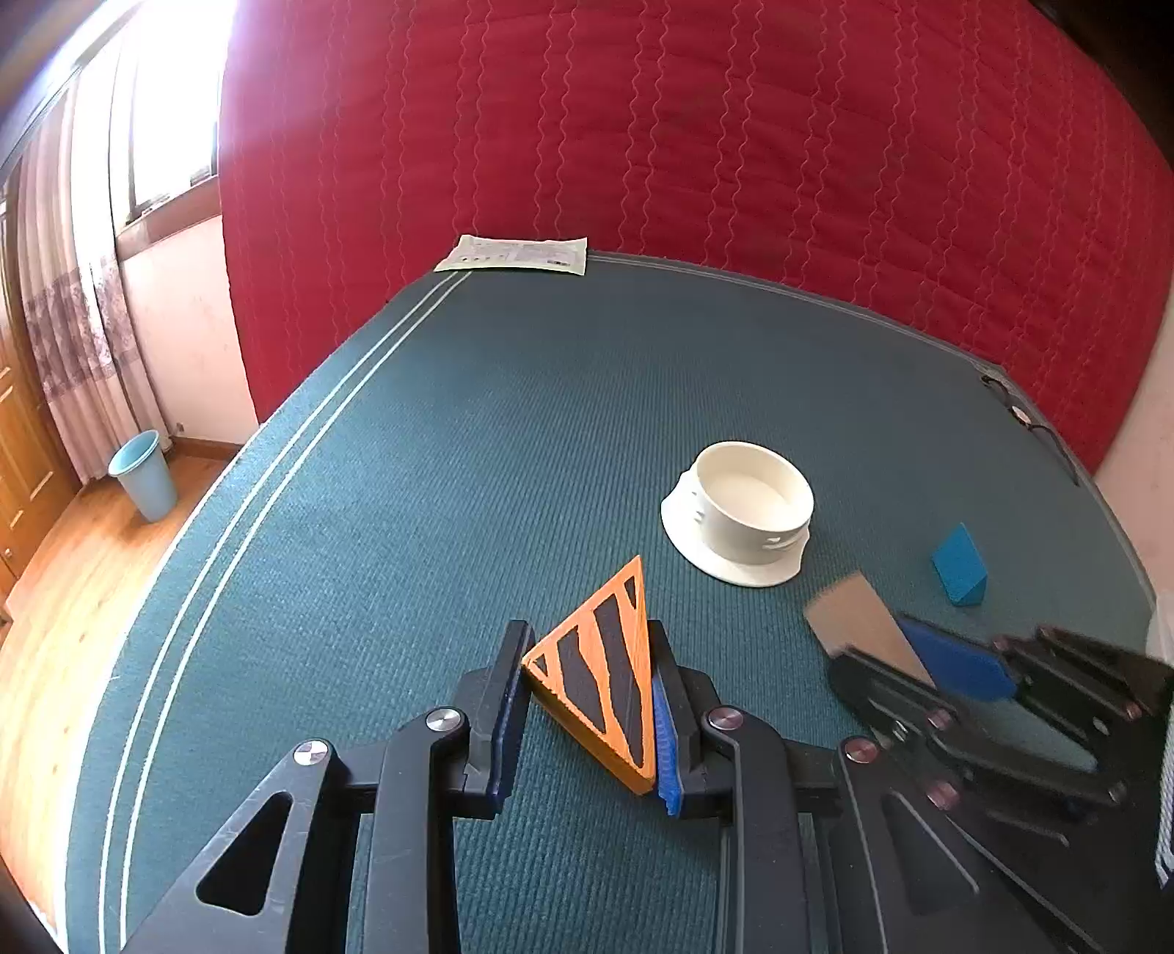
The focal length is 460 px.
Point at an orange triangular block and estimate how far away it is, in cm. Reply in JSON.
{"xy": [588, 671], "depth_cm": 9.8}
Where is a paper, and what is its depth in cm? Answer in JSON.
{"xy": [475, 253], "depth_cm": 40.4}
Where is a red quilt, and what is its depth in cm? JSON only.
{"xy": [572, 137], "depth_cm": 37.3}
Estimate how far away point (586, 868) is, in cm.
9.4
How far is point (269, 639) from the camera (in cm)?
12.7
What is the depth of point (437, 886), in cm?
4.3
